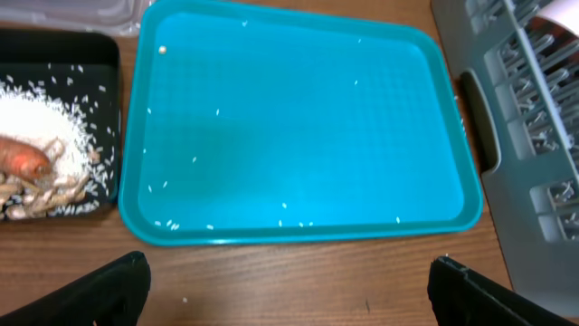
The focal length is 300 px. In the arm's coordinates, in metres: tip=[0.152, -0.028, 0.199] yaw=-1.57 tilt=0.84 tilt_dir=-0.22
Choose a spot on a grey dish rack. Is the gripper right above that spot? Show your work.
Grey dish rack: pixel (517, 75)
Spot straight below the gripper: (237, 271)
Error right in the image ≈ 0.318 m
Error up in the image ≈ 0.227 m
Image right, in the arm's axes = (cos(yaw), sin(yaw)) = (cos(-1.57), sin(-1.57)) = (0.001, -1.000)
Image up, in the arm's axes = (-sin(yaw), cos(yaw)) = (1.000, 0.001)
Move = error right * image right + error up * image up = 0.318 * (0.001, -1.000) + 0.227 * (1.000, 0.001) = (0.227, -0.318) m
New position = tip + move = (0.152, -0.028) + (0.227, -0.318) = (0.379, -0.346) m
Distance to move = sqrt(0.227^2 + (-0.318)^2) = 0.391 m
Lined up (within 0.02 m)? 0.391 >= 0.02, so no
